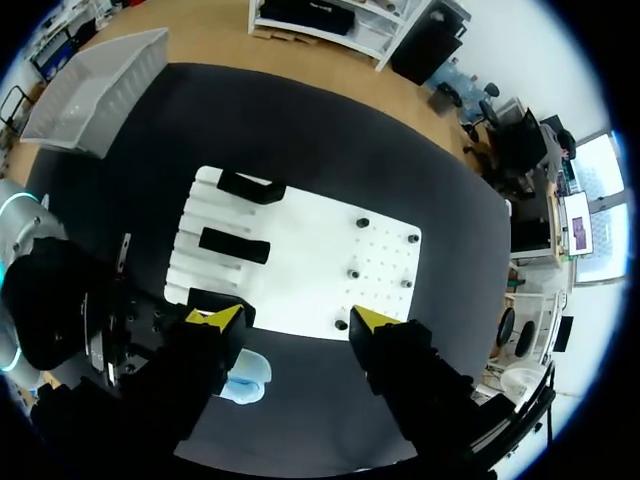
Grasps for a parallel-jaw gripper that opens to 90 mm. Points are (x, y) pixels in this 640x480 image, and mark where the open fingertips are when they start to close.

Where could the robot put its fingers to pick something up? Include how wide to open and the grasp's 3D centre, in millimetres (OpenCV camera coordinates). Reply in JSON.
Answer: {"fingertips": [[230, 267], [240, 226]], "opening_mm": 42, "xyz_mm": [-71, 13, 203]}

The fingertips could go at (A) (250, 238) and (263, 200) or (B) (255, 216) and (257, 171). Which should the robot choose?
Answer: B

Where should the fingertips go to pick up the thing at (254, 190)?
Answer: [[244, 210], [257, 174]]

